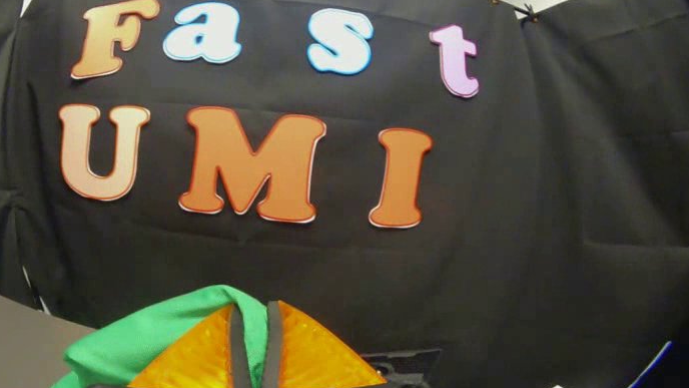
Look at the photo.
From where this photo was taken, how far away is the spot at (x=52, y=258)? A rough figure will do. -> 0.80 m
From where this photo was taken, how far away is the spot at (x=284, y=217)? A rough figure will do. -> 0.92 m
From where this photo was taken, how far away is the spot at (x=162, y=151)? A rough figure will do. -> 0.83 m
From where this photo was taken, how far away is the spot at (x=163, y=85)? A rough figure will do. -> 0.81 m
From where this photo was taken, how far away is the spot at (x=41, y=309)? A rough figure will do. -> 0.76 m
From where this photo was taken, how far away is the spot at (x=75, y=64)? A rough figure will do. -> 0.72 m
